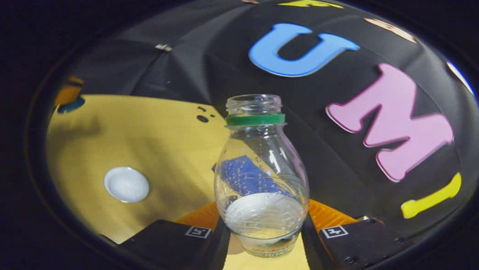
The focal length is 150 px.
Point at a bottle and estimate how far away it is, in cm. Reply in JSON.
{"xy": [261, 184], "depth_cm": 8.5}
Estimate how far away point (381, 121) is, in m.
0.33
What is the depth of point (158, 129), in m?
0.36
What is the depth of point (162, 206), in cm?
23.5
